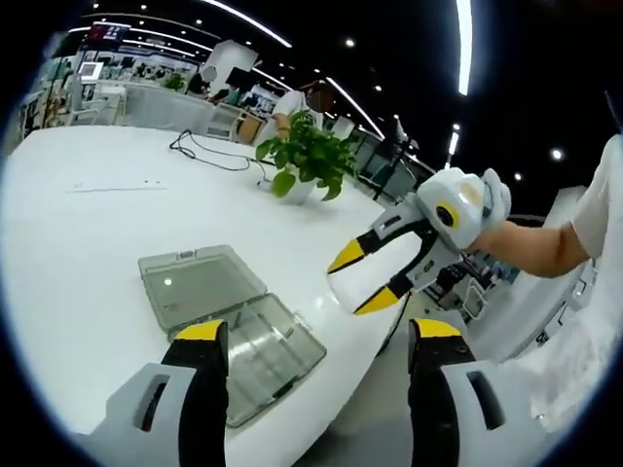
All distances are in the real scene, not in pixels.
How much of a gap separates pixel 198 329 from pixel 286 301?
10.18 inches

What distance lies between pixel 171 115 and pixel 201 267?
101.8cm

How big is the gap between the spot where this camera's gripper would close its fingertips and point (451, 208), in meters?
0.139

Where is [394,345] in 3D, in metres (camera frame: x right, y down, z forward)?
(0.161, 0.233, 0.354)

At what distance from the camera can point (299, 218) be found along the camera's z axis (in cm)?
64.8

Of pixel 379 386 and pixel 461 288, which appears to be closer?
pixel 379 386

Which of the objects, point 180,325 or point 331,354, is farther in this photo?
point 331,354

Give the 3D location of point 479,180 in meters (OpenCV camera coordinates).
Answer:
(0.149, -0.048, 0.139)

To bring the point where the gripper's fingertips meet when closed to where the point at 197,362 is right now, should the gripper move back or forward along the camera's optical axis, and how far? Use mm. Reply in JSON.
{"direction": "back", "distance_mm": 54}

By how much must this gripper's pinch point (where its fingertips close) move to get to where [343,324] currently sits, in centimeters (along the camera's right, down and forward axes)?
(4.7, 11.4, 24.1)

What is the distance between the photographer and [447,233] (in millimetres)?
174

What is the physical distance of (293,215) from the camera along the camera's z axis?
2.101 ft

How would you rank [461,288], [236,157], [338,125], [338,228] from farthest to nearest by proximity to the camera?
[338,125] → [461,288] → [236,157] → [338,228]

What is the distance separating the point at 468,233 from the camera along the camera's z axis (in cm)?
14.6

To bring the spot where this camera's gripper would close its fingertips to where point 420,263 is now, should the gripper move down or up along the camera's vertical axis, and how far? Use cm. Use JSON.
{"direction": "up", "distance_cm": 2.6}

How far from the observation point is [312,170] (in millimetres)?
639

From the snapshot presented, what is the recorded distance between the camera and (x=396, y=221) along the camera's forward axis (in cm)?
21.1

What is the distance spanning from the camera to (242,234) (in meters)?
0.425

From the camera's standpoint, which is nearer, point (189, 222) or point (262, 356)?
point (262, 356)

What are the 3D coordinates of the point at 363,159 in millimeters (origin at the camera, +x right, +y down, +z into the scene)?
(1249, -1944, 5085)

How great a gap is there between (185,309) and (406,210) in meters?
0.279

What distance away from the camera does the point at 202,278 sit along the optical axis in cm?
25.2

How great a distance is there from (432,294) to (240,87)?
4.694 m

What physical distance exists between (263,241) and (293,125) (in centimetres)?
43.2

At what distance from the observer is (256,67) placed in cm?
402.5

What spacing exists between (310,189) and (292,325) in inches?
21.40

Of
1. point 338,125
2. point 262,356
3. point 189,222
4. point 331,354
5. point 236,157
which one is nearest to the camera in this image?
point 262,356
